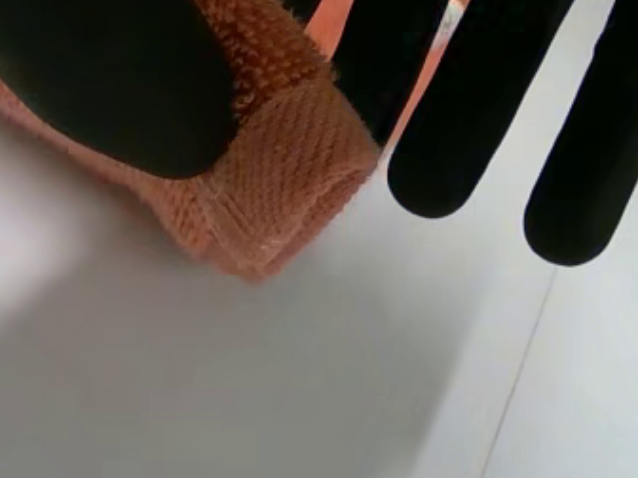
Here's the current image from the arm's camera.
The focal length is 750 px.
The spot at column 183, row 289 appears at a camera distance of 7.2 in.
The depth of the spot at column 169, row 376 is 6.6 in.
The distance from the camera to the spot at column 226, row 317 is 7.2 in.
In this photo, of the spot at column 449, row 243 and the spot at column 475, row 429, the one closer to the camera is the spot at column 475, row 429.
